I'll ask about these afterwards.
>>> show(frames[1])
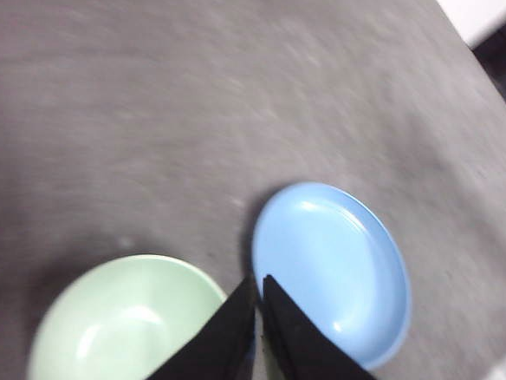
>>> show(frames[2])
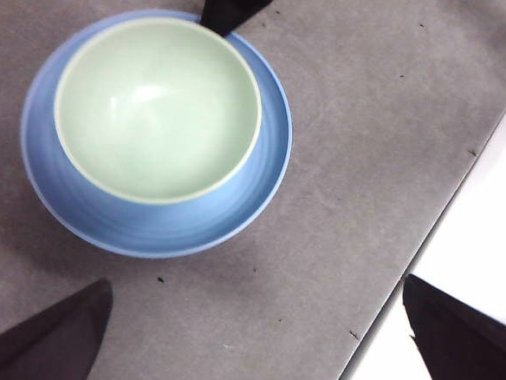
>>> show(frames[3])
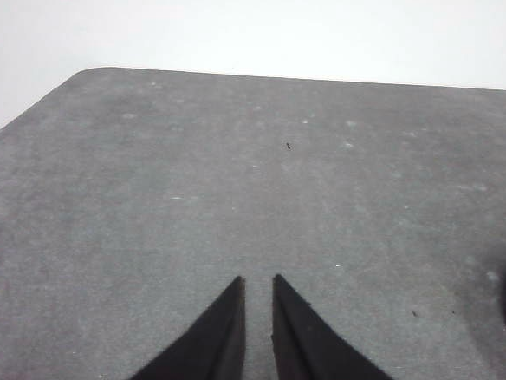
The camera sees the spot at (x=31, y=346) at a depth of 232 mm.
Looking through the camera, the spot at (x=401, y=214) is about 367 mm away.
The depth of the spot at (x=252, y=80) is 697 mm.
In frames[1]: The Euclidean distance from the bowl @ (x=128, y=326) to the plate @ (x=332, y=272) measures 220 mm.
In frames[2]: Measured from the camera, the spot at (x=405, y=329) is 316 mm away.
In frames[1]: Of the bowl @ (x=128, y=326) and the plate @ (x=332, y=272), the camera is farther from the plate.
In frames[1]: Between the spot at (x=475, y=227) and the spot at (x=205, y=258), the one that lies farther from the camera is the spot at (x=475, y=227).
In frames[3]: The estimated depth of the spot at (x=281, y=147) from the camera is 478 mm.
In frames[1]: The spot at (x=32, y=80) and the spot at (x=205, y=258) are 236 mm apart.
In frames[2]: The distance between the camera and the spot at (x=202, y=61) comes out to 300 mm.
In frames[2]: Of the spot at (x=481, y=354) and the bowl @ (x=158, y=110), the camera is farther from the bowl @ (x=158, y=110).
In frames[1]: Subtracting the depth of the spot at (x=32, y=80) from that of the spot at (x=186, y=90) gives 86 mm.
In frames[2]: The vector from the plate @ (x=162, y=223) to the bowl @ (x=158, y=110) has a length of 91 mm.
